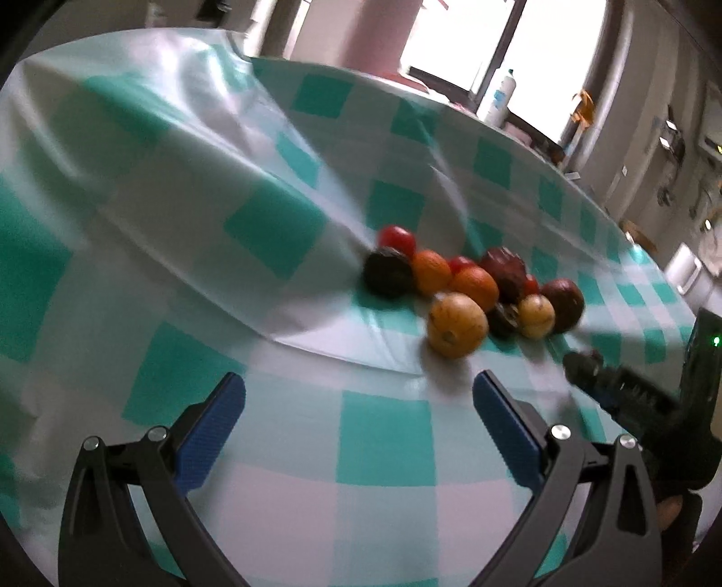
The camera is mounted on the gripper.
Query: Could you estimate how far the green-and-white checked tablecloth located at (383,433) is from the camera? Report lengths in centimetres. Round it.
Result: About 14 cm.
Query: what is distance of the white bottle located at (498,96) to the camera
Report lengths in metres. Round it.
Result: 0.68 m, roughly.
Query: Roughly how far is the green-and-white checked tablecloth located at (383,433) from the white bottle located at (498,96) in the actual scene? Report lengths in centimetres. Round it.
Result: Roughly 105 cm.
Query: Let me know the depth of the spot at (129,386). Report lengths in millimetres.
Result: Maybe 93 mm.
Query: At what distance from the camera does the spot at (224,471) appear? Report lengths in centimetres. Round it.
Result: Looks like 10 cm.
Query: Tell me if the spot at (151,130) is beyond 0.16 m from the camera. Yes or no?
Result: no
